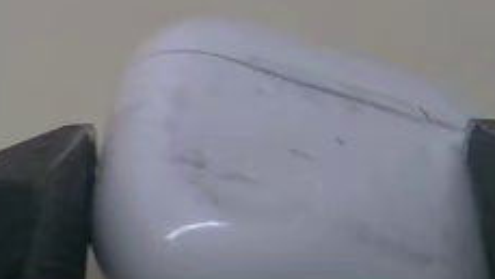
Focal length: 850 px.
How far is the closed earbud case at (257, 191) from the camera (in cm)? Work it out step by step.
Physical size ≈ 4.3 cm
Edge pixels: (102, 146), (484, 258)
Apparent size = √((484 − 102)² + (258 − 146)²) = 398 px
Depth = focal length × physical size / apparent size = 850 × 4.3 / 398 = 9.2 cm
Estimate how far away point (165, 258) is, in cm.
8.6
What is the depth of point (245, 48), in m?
0.11
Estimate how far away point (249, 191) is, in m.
0.09
